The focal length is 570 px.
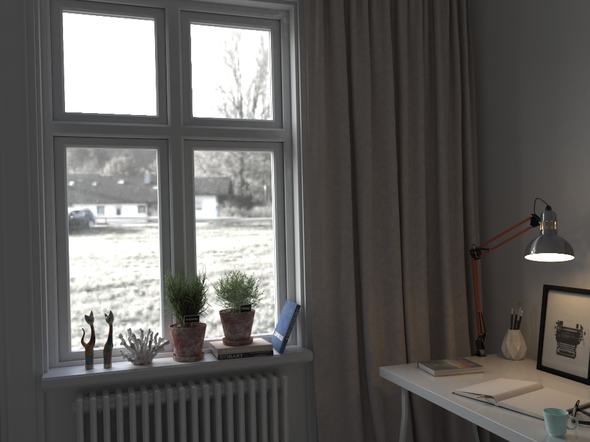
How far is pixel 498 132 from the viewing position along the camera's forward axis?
104 inches

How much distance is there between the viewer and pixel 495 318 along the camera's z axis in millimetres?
2685

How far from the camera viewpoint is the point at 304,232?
252cm

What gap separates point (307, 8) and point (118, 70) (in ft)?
2.78

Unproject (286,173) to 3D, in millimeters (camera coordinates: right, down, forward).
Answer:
(-38, -215, 2598)

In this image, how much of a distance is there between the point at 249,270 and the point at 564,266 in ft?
4.31

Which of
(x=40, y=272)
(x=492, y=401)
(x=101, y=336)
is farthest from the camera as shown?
(x=101, y=336)

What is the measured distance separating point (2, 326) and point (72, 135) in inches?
31.0

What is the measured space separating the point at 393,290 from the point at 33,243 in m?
1.50

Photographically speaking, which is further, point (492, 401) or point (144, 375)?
point (144, 375)

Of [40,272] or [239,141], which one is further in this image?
[239,141]

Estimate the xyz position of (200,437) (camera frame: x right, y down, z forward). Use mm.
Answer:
(-395, 906, 2363)

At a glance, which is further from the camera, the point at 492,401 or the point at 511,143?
the point at 511,143

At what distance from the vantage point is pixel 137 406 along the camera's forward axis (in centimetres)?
221

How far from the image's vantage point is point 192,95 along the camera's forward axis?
98.7 inches

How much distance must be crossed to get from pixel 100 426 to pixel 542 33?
240cm

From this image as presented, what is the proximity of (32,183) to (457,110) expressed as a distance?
6.14 ft

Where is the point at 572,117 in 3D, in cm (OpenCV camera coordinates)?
(108, -40, 224)

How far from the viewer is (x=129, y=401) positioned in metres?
2.16

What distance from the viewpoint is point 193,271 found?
247 centimetres

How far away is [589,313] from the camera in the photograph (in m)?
2.06

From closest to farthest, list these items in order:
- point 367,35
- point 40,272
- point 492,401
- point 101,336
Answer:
point 492,401 → point 40,272 → point 101,336 → point 367,35

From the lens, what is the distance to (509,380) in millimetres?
2048
